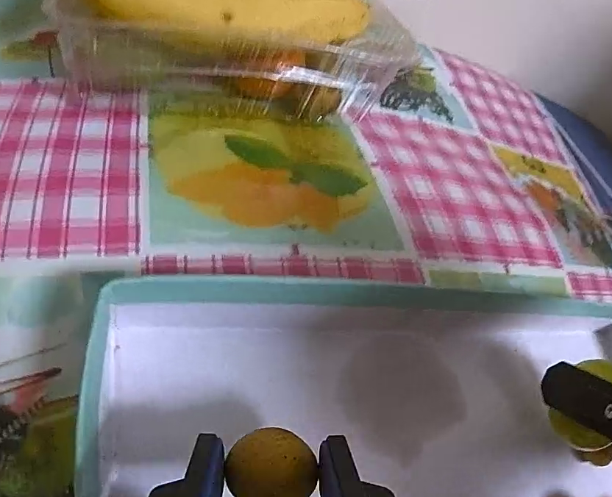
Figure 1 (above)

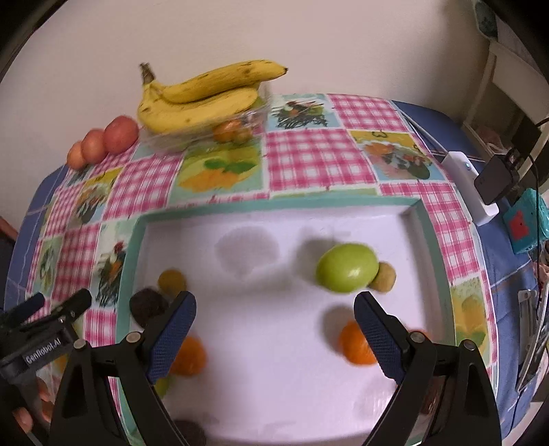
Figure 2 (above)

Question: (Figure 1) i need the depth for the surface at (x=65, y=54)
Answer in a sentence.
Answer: The z-distance from the camera to the surface at (x=65, y=54) is 17.5 cm.

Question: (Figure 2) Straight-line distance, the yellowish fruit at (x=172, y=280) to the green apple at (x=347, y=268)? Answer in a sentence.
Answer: The actual distance between the yellowish fruit at (x=172, y=280) and the green apple at (x=347, y=268) is close to 14.3 cm.

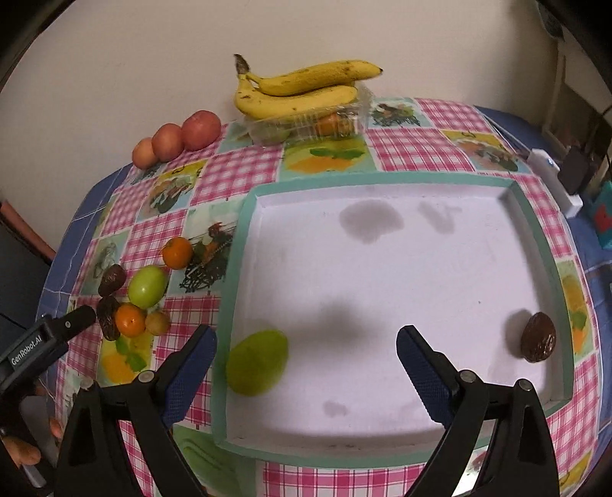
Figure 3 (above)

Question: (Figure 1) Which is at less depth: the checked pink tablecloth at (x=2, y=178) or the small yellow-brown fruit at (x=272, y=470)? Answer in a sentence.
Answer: Between the small yellow-brown fruit at (x=272, y=470) and the checked pink tablecloth at (x=2, y=178), the nearer to the camera turns out to be the small yellow-brown fruit.

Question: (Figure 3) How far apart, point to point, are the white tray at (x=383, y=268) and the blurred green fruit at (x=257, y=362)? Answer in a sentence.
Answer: The actual distance between the white tray at (x=383, y=268) and the blurred green fruit at (x=257, y=362) is close to 12.0 cm.

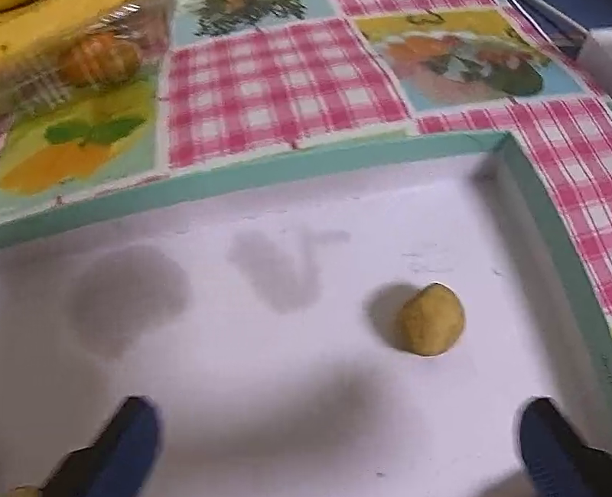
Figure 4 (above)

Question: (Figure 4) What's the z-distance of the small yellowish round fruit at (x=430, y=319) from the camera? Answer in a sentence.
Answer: The range from the camera to the small yellowish round fruit at (x=430, y=319) is 15.4 cm.

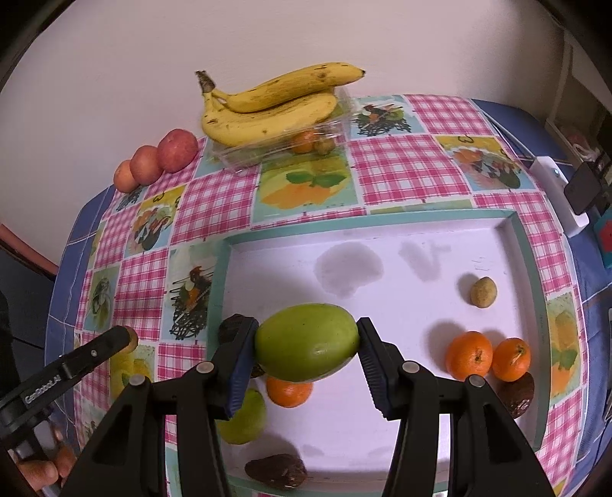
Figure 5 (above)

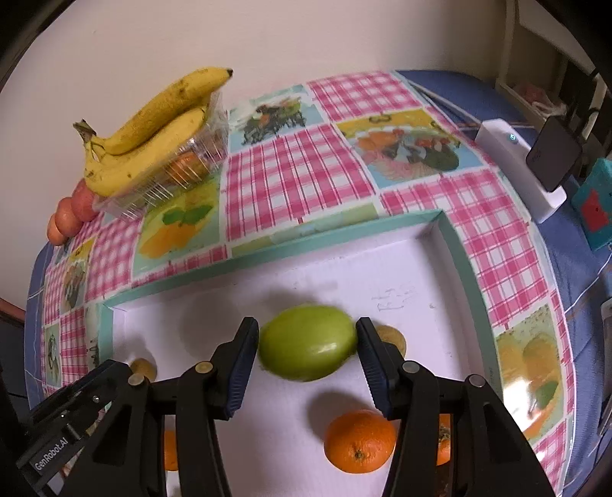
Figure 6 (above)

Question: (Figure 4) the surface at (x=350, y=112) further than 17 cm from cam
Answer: yes

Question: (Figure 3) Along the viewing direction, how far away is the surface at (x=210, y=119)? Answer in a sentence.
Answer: Along the camera's viewing axis, the surface at (x=210, y=119) is 33.6 cm out.

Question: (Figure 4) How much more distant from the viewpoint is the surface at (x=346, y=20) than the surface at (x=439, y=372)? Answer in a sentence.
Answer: Compared with the surface at (x=439, y=372), the surface at (x=346, y=20) is farther from the lens by 12.9 cm.

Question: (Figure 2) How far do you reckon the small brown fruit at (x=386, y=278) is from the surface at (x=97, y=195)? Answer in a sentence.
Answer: The 3D distance between the small brown fruit at (x=386, y=278) and the surface at (x=97, y=195) comes to 41.1 cm.

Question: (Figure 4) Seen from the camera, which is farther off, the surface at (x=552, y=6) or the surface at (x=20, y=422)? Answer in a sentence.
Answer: Of the surface at (x=552, y=6) and the surface at (x=20, y=422), the camera is farther from the surface at (x=552, y=6).

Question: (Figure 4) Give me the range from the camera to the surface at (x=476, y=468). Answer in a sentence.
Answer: The distance from the camera to the surface at (x=476, y=468) is 14.5 cm.

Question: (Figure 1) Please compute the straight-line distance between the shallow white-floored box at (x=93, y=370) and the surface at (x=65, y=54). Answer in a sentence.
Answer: Taking depth into account, the shallow white-floored box at (x=93, y=370) and the surface at (x=65, y=54) are 15.2 cm apart.

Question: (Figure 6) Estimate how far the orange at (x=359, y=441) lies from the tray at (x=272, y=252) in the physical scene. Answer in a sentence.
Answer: The straight-line distance between the tray at (x=272, y=252) and the orange at (x=359, y=441) is 11.7 cm.

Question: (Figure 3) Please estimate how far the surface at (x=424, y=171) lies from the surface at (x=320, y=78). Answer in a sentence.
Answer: The 3D distance between the surface at (x=424, y=171) and the surface at (x=320, y=78) comes to 19.8 cm.

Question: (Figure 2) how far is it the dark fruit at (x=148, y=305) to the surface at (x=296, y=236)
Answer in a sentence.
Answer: The estimated distance from the surface at (x=296, y=236) to the dark fruit at (x=148, y=305) is 14.5 cm.

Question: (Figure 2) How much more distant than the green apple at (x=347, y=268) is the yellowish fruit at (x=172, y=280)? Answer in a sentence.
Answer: Subtracting the depth of the green apple at (x=347, y=268) from that of the yellowish fruit at (x=172, y=280) gives 2.3 cm.

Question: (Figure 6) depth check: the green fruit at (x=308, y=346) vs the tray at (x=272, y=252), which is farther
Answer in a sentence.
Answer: For the green fruit at (x=308, y=346) versus the tray at (x=272, y=252), the deeper object is the tray.

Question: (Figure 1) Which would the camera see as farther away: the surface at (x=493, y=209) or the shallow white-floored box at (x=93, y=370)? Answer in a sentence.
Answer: Looking at the surface at (x=493, y=209) and the shallow white-floored box at (x=93, y=370), the one further back is the surface at (x=493, y=209).

